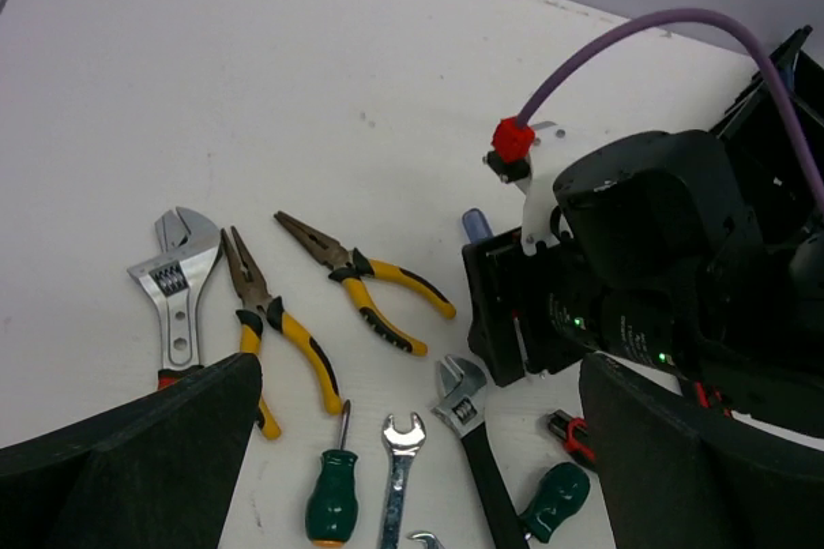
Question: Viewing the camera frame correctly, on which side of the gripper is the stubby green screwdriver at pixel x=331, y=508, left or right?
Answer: left

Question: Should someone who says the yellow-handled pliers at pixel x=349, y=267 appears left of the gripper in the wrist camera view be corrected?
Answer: no

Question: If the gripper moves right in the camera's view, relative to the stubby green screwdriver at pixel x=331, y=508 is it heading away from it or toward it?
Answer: away from it

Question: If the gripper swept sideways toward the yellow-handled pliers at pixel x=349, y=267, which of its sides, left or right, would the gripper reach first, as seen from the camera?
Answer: right

